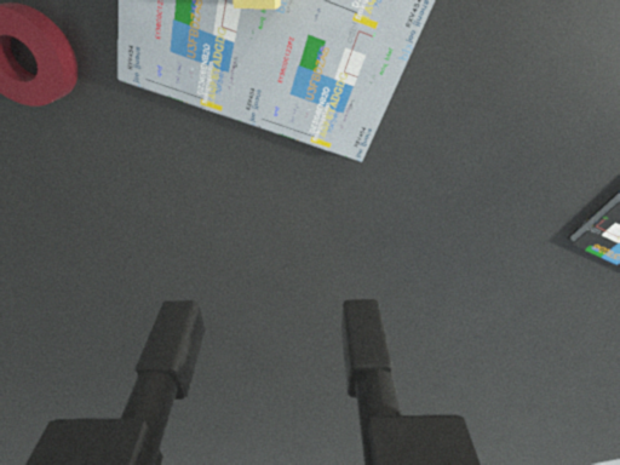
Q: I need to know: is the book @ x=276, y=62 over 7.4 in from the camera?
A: Yes
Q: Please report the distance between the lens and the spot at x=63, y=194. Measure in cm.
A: 35.7 cm
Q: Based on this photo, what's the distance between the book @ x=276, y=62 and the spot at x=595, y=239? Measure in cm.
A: 32.6 cm
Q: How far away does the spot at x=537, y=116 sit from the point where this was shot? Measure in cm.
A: 28.9 cm
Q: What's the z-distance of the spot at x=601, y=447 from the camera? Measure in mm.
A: 580 mm
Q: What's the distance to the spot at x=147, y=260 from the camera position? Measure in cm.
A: 40.2 cm
